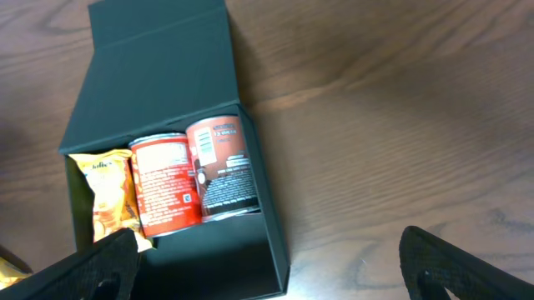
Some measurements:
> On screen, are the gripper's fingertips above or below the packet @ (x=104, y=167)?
Below
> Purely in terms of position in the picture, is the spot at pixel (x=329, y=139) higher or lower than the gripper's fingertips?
Higher
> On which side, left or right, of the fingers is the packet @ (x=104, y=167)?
Left
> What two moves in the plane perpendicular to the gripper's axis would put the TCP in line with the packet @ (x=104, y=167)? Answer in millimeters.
Left by 165mm / down by 61mm
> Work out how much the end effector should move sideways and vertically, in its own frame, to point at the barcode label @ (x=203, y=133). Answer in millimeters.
Left by 64mm / down by 29mm
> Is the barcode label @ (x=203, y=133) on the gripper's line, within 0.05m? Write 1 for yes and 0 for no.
0
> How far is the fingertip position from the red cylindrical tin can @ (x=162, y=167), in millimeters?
211mm
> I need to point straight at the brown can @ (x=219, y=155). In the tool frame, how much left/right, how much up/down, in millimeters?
Left by 45mm / down by 46mm
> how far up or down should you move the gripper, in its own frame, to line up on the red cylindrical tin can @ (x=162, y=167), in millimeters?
Down by 61mm
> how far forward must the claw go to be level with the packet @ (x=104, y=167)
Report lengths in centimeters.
17.0cm
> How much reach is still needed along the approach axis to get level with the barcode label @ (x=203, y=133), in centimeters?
18.4cm
